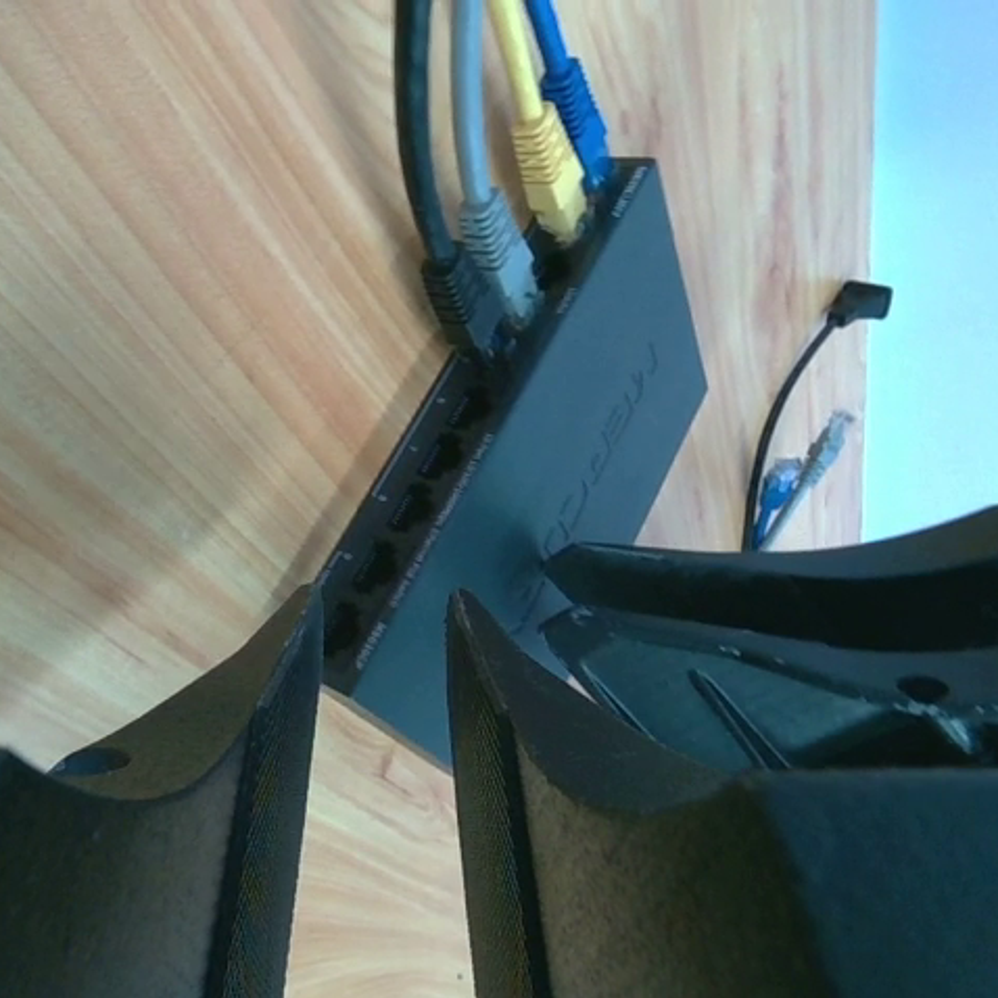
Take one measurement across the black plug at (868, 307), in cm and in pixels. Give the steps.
True span ≈ 3.3 cm
Endpoints: (833, 301), (889, 311)
Span in pixels = √((889 − 833)² + (311 − 301)²) = 57 px
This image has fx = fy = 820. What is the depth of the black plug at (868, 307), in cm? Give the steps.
Distance from the camera = focal length × true span ÷ span in pixels = 820 × 3.3 ÷ 57 = 47.5 cm
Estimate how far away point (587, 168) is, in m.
0.20
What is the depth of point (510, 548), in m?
0.20
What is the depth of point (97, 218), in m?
0.13
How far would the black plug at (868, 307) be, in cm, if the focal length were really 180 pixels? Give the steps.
Distance from the camera = focal length × true span ÷ span in pixels = 180 × 3.3 ÷ 57 = 10.4 cm
